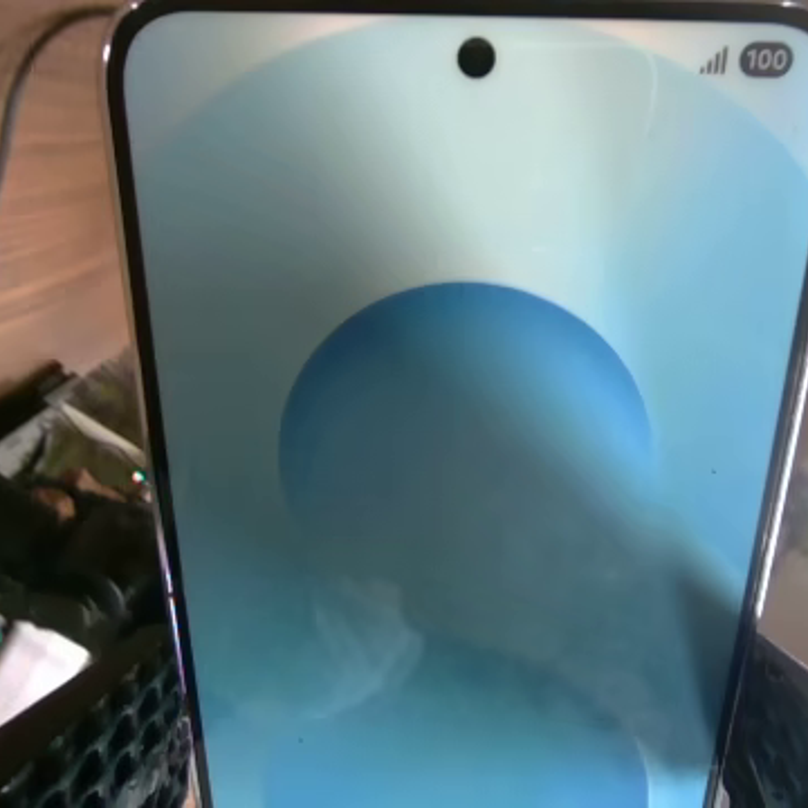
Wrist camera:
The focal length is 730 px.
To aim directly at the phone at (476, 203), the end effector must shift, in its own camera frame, up.
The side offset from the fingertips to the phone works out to 0.1 inches to the right.
